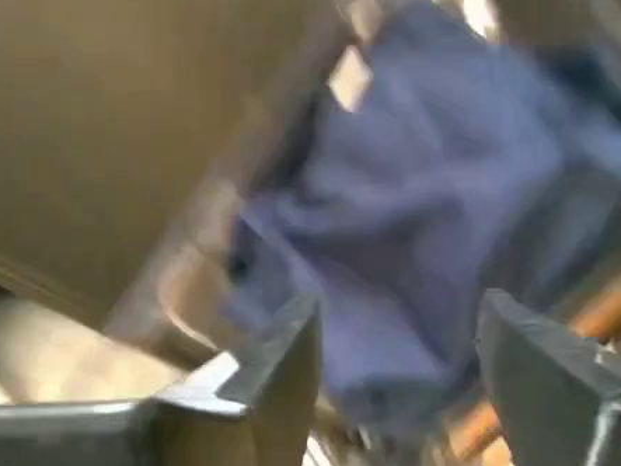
The camera depth at the point at (313, 209) is 23 cm.
From the look of it, the navy towel at (436, 188) is 21 cm from the camera.
Of the point at (506, 378) and the point at (117, 192), the one farther from the camera is the point at (117, 192).
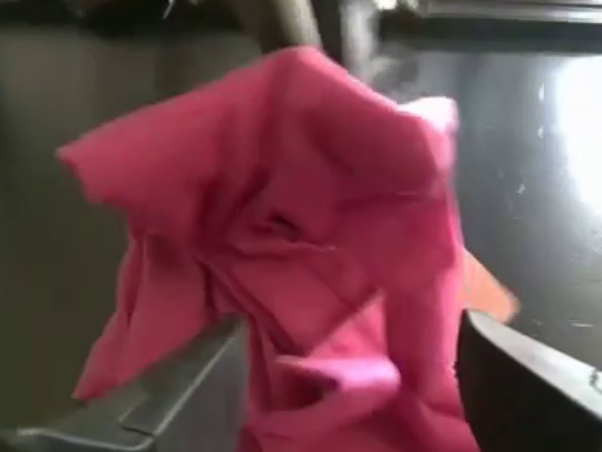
The camera depth at the point at (103, 236) is 26 cm.
From the look of it, the point at (581, 330) is 22 cm from the camera.
Of the point at (8, 157) and the point at (261, 319), the one farther from the camera is the point at (8, 157).
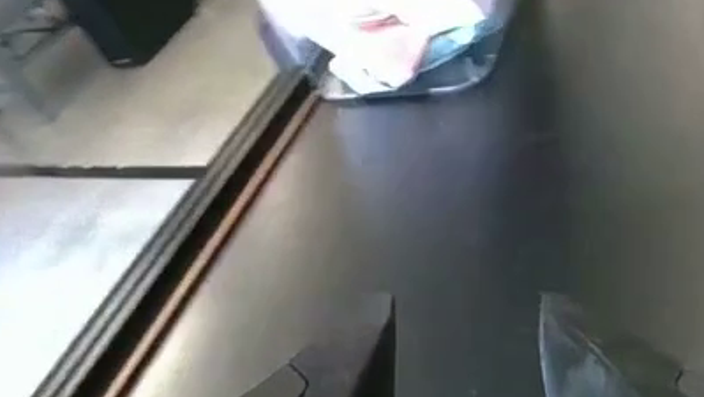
The camera depth at the basket at (390, 6) is 39 cm.
From the look of it, the point at (74, 110) is 322 cm from the camera.
Of the point at (184, 134) and the point at (533, 288), the one farther from the camera is the point at (184, 134).
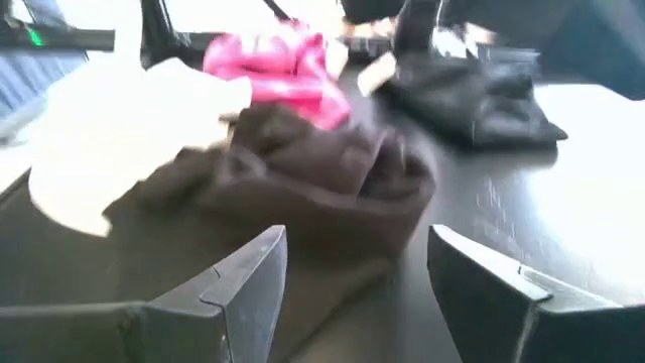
The camera depth at the magenta towel at (277, 63) is 35 cm.
From the look of it, the dark towel at (323, 182) is 21 cm from the camera.
Of the point at (169, 285) and the cream towel at (112, 132), the one farther from the camera is the cream towel at (112, 132).
